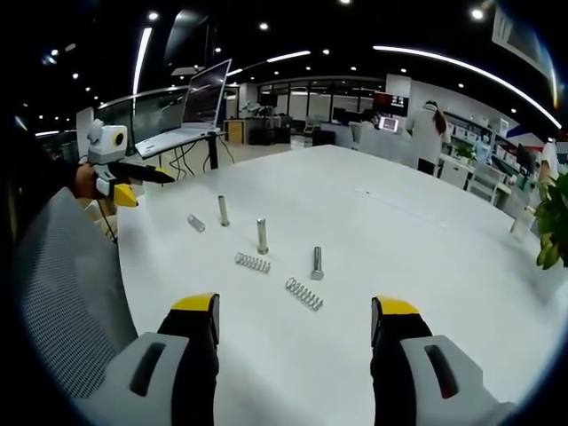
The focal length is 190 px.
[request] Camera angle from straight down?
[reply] 59 deg
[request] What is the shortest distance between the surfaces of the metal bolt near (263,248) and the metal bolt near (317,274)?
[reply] 71 millimeters
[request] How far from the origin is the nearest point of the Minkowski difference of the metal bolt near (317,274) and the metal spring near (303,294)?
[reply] 17 millimeters
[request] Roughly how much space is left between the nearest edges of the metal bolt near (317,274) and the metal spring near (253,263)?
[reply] 58 millimeters
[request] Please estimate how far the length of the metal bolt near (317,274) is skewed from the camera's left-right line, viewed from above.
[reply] 87 deg
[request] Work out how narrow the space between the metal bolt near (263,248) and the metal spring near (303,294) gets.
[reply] 61 millimeters
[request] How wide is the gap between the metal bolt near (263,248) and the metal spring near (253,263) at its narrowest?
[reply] 16 millimeters
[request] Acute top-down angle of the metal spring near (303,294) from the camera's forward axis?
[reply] 43 deg
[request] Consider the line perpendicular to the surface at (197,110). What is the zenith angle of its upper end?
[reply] 77 deg
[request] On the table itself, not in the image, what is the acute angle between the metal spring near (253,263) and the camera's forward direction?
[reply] 74 deg
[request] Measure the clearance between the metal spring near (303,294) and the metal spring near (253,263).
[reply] 32 millimeters
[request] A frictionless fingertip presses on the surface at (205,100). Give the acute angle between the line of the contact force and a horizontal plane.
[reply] 13 deg
